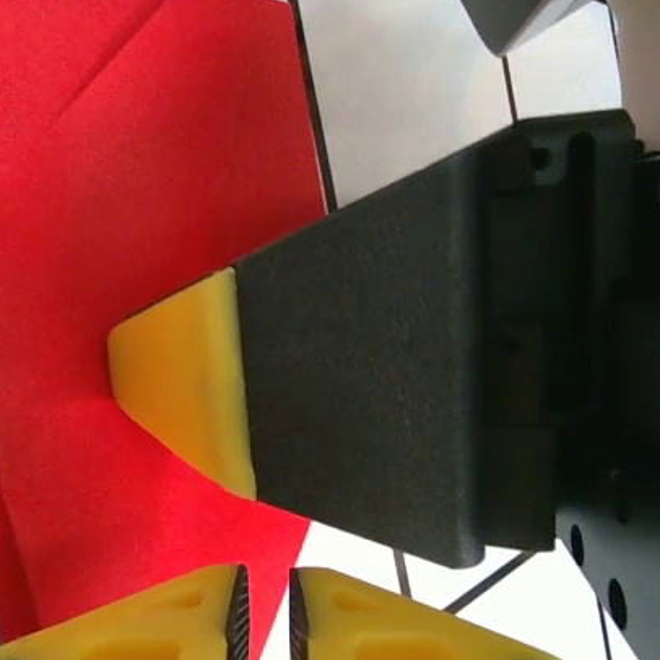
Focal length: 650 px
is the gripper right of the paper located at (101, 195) yes
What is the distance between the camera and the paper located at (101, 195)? 13 cm
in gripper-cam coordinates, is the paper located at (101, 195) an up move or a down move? up
